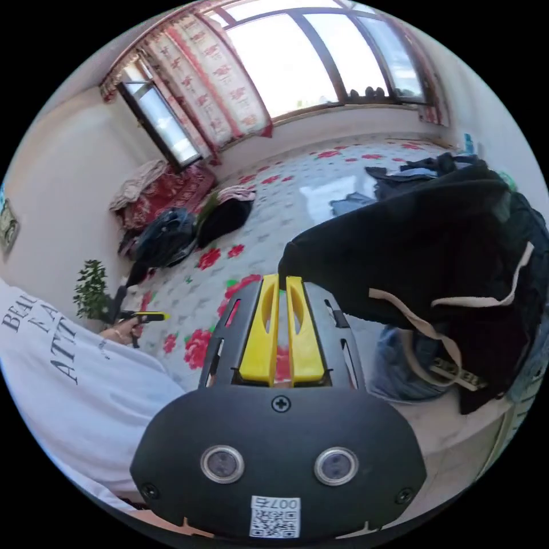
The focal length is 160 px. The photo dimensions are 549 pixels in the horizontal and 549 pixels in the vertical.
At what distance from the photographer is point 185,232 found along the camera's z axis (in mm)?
820

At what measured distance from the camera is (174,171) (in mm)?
1309

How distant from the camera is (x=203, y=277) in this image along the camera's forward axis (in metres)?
0.682

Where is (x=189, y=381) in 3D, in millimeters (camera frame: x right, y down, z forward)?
(-272, 326, 410)

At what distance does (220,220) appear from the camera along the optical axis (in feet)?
2.497

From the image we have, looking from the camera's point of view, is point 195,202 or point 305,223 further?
point 195,202

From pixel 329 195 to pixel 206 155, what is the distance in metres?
1.703

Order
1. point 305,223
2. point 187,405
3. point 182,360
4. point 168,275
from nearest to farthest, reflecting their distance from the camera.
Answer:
point 187,405
point 182,360
point 305,223
point 168,275

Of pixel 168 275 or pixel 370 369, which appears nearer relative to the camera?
pixel 370 369

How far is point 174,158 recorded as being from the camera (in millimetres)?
1221

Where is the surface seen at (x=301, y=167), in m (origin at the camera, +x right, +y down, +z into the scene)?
(0.214, -0.866, 1.056)

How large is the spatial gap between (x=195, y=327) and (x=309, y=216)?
629 mm

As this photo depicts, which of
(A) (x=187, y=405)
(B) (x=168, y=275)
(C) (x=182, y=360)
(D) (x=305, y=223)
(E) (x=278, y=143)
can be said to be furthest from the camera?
(E) (x=278, y=143)

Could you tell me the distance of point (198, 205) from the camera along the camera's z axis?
1550 millimetres

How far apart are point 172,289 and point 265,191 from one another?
84.6 cm

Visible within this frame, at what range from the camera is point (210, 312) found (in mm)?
539

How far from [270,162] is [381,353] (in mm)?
1860

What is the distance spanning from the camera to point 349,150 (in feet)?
3.321

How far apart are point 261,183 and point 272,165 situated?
45.9cm

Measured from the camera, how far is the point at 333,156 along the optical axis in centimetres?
101.3

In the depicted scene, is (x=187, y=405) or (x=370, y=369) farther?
(x=370, y=369)

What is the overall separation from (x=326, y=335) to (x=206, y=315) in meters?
0.549

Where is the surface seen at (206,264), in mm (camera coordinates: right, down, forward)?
(-333, -74, 739)
